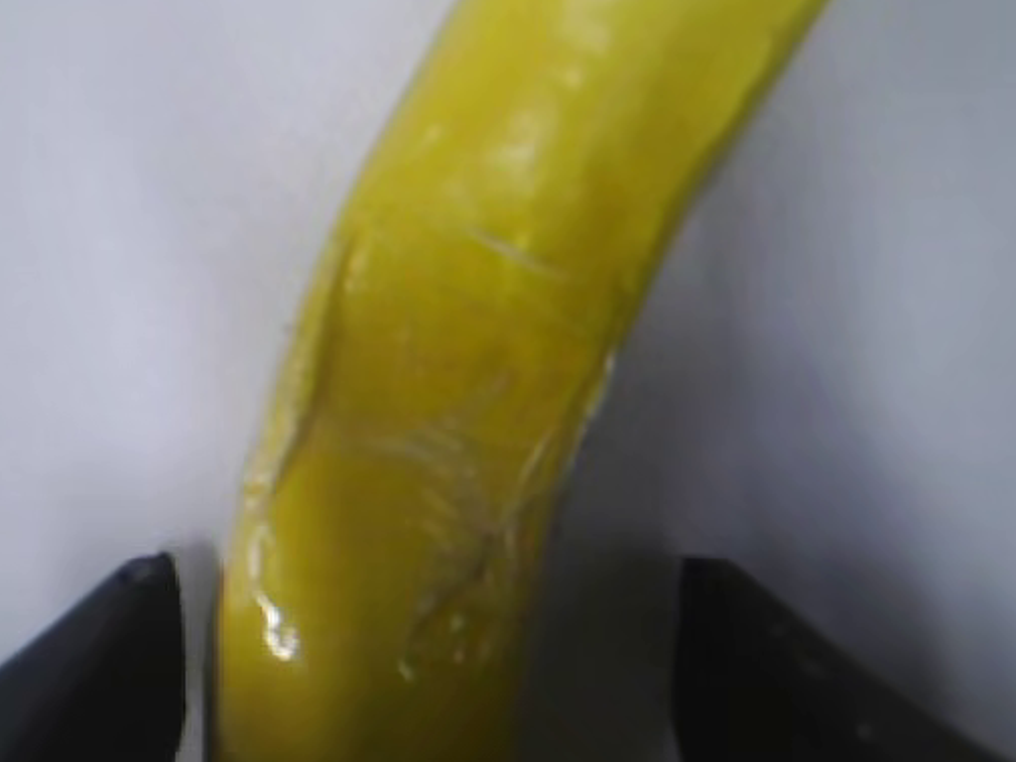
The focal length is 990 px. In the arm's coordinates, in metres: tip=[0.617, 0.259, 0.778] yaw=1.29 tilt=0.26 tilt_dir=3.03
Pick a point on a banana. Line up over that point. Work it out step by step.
Banana: pixel (466, 438)
Going straight down, the gripper lands at: (428, 636)
Gap right in the picture ≈ 0.004 m
Gap up in the picture ≈ 0.028 m
Picture right, in the arm's axes = (cos(yaw), sin(yaw)) = (cos(1.29), sin(1.29)) = (0.277, 0.961)
Picture up, in the arm's axes = (-sin(yaw), cos(yaw)) = (-0.961, 0.277)
Move = gap right × picture right + gap up × picture up = 0.004 × (0.277, 0.961) + 0.028 × (-0.961, 0.277) = (-0.026, 0.012) m
New position = tip + move = (0.617, 0.259) + (-0.026, 0.012) = (0.591, 0.271) m
Length of the move = √((-0.026)² + 0.012²) = 0.029 m
Lined up before moving (within 0.02 m)? 0.029 ≥ 0.02, so no
